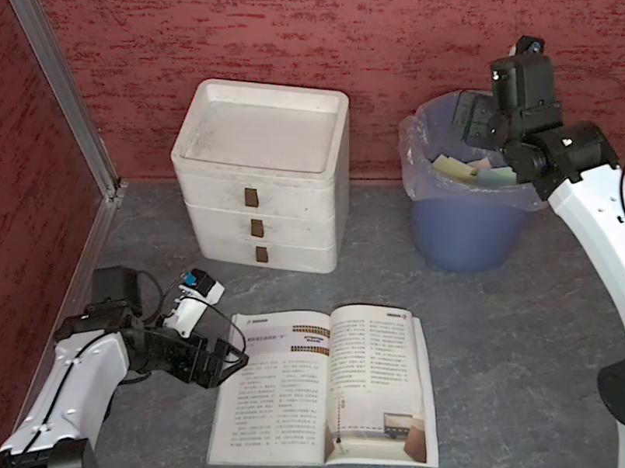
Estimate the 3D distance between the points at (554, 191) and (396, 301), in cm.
50.4
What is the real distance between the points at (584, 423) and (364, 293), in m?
0.426
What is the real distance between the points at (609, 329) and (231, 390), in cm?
67.3
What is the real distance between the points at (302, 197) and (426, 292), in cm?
31.2
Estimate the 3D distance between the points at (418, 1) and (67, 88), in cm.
66.4
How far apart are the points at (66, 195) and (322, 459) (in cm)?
70.5
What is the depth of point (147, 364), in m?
0.725
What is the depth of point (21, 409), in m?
0.958
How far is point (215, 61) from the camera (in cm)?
103.3
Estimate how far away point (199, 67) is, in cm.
105.1
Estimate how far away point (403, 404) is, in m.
0.893
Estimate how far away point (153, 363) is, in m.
0.732
